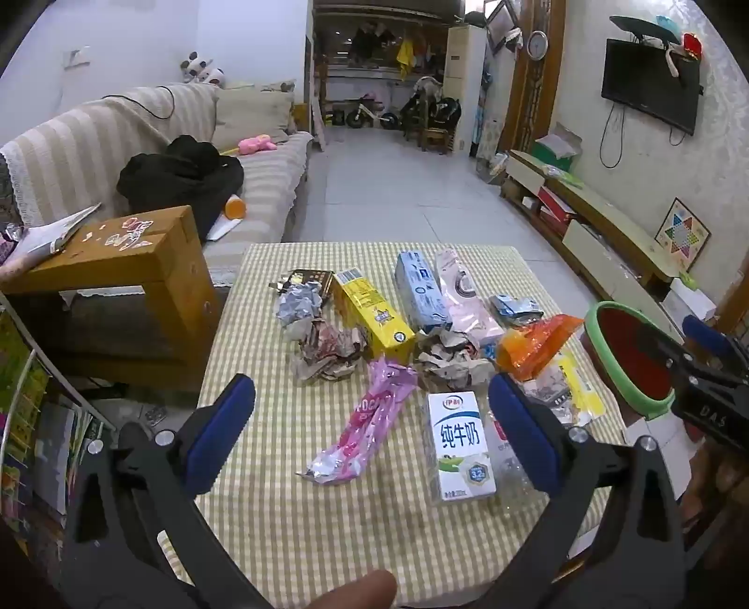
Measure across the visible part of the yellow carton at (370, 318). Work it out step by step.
Actual size ≈ 13.6 cm
Endpoints: (334, 276), (408, 361)
Apparent size = √((408 - 334)² + (361 - 276)²) = 113 px
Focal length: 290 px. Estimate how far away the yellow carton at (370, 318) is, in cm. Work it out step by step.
Depth = focal length · actual size / apparent size = 290 · 13.6 / 113 = 34.9 cm
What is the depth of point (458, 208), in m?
1.812
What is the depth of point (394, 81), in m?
3.736
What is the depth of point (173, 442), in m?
0.058
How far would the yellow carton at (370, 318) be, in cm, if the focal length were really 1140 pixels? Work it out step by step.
Depth = focal length · actual size / apparent size = 1140 · 13.6 / 113 = 137.2 cm
